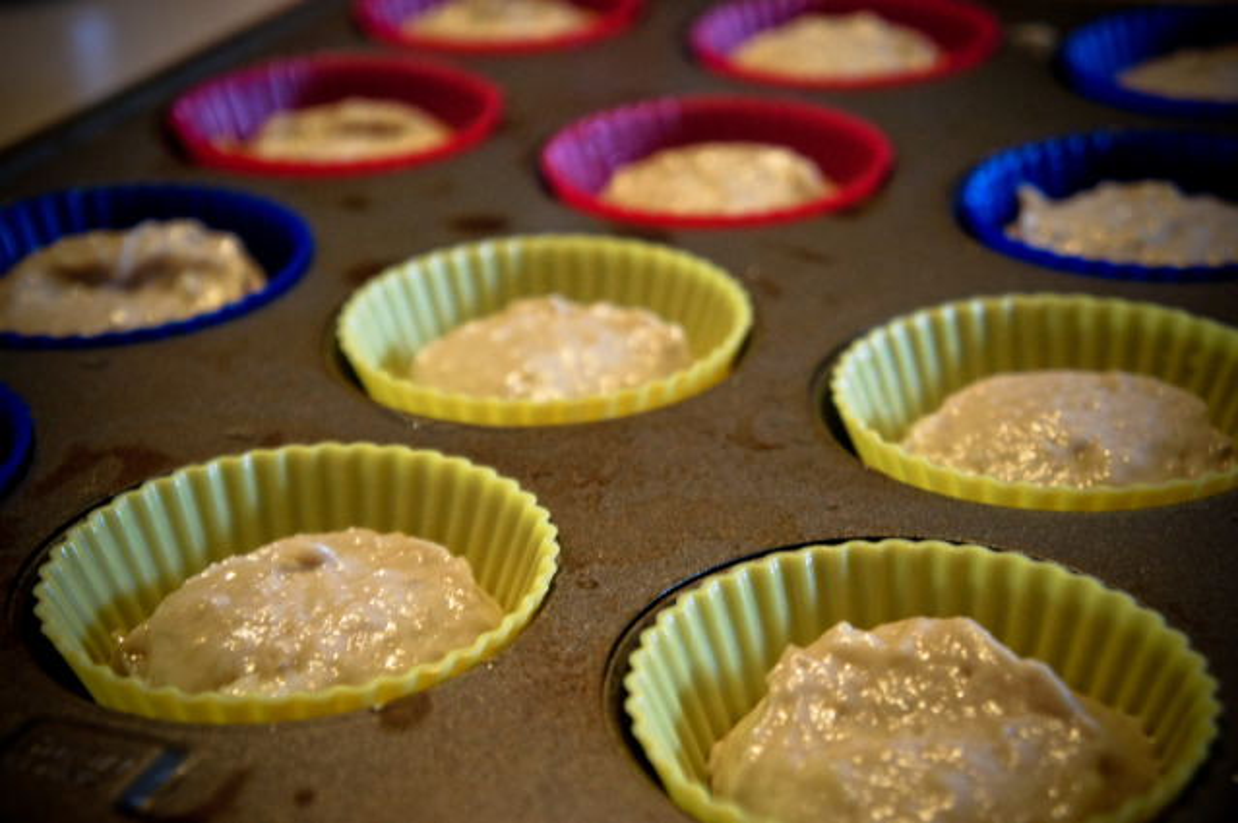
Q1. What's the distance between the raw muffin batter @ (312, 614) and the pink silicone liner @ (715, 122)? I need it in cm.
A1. Best guess: 18.7 centimetres.

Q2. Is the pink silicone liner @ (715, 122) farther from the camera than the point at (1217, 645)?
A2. Yes.

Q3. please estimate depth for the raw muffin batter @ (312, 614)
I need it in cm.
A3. The raw muffin batter @ (312, 614) sits about 27.8 centimetres away.

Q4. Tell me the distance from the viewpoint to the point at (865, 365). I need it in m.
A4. About 0.324 metres.

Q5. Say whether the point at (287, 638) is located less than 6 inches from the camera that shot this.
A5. No.

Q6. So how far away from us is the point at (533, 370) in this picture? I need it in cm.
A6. Roughly 33.5 centimetres from the viewpoint.

